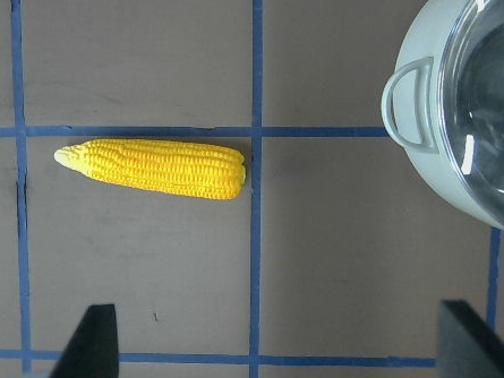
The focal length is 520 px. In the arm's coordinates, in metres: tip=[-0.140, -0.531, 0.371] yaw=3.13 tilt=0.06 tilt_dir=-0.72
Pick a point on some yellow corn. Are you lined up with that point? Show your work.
Yellow corn: pixel (199, 170)
Spot straight below the gripper: (261, 159)
Error right in the image: about -0.057 m
Error up in the image: about -0.005 m
Image right, in the arm's axes = (cos(yaw), sin(yaw)) = (cos(3.13), sin(3.13)) = (-1.000, 0.012)
Image up, in the arm's axes = (-sin(yaw), cos(yaw)) = (-0.012, -1.000)
Move = error right * image right + error up * image up = -0.057 * (-1.000, 0.012) + (-0.005) * (-0.012, -1.000) = (0.057, 0.004) m
New position = tip + move = (-0.140, -0.531) + (0.057, 0.004) = (-0.083, -0.527) m
Distance to move = sqrt(0.057^2 + 0.004^2) = 0.057 m
Lined up (within 0.02 m)? 0.057 >= 0.02, so no
